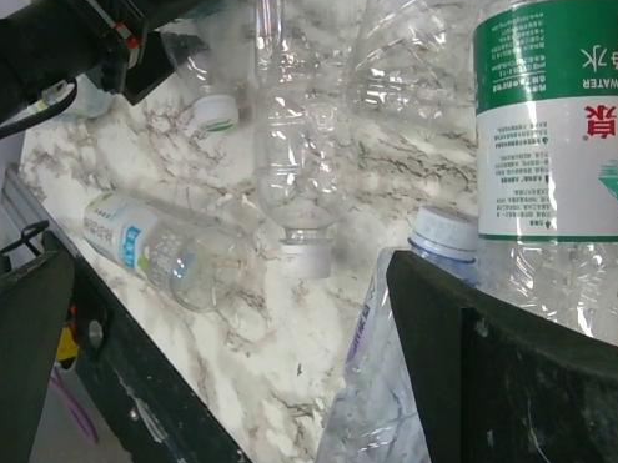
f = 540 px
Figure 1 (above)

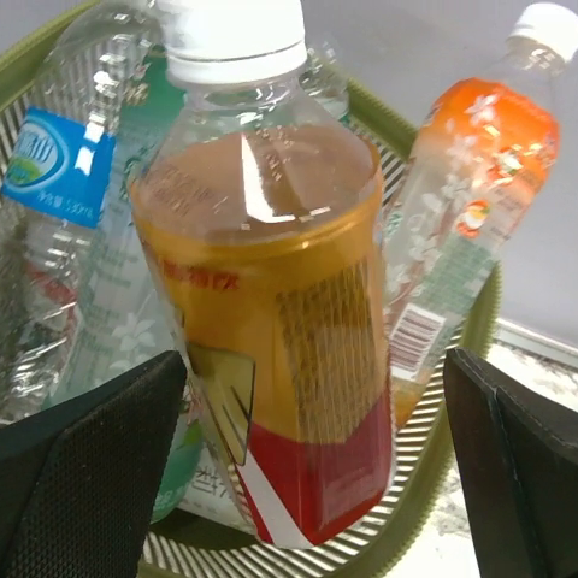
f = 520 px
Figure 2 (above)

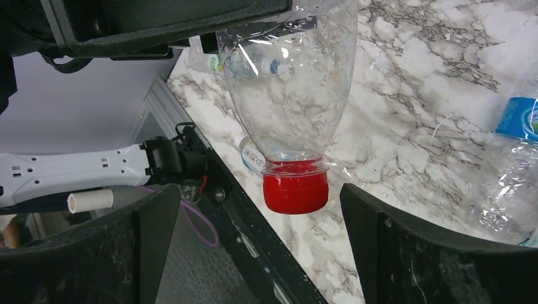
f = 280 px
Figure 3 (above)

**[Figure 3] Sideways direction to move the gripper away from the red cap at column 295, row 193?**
left

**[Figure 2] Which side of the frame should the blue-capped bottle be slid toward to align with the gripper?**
right

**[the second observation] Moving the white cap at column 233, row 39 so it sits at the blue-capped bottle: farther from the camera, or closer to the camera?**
farther

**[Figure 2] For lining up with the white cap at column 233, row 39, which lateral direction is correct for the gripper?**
left

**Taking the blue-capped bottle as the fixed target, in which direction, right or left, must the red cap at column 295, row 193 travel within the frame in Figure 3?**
right

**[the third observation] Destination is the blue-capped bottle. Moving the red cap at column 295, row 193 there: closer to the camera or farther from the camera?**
farther

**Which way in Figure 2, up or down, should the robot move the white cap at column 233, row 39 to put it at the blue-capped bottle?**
down

